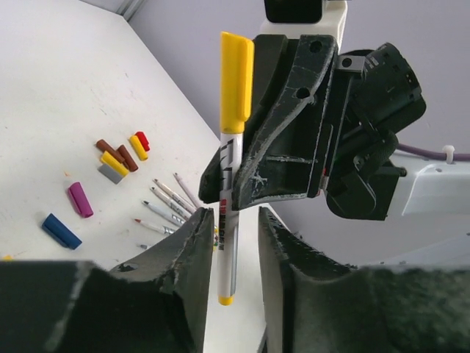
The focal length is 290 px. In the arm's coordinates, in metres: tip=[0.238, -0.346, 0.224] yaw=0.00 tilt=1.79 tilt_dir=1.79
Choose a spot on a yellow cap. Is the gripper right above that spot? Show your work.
Yellow cap: pixel (237, 49)
Where the gripper would land: (235, 214)
Gap right in the image ≈ -0.054 m
Gap up in the image ≈ 0.007 m
Image right, in the arm's axes = (cos(yaw), sin(yaw)) = (cos(0.00), sin(0.00)) = (1.000, 0.000)
Image up, in the arm's axes = (-sin(yaw), cos(yaw)) = (0.000, 1.000)
Move = gap right × image right + gap up × image up = -0.054 × (1.000, 0.000) + 0.007 × (0.000, 1.000) = (-0.054, 0.007) m
New position = tip + move = (0.238, -0.346) + (-0.054, 0.007) = (0.184, -0.339) m
Distance to move = √((-0.054)² + 0.007²) = 0.054 m
Lined up (within 0.02 m)? 0.054 ≥ 0.02, so no
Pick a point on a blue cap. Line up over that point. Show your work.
Blue cap: pixel (53, 226)
Where the gripper would land: (235, 214)
Gap right in the image ≈ -0.062 m
Gap up in the image ≈ 0.090 m, after correcting for the viewing angle (in raw pixels, the point is below the landing spot)
Image right, in the arm's axes = (cos(yaw), sin(yaw)) = (cos(0.00), sin(0.00)) = (1.000, 0.000)
Image up, in the arm's axes = (-sin(yaw), cos(yaw)) = (0.000, 1.000)
Move = gap right × image right + gap up × image up = -0.062 × (1.000, 0.000) + 0.090 × (0.000, 1.000) = (-0.062, 0.090) m
New position = tip + move = (0.238, -0.346) + (-0.062, 0.090) = (0.176, -0.256) m
Distance to move = √((-0.062)² + 0.090²) = 0.109 m
Lined up before the move (within 0.02 m)? 0.109 ≥ 0.02, so no
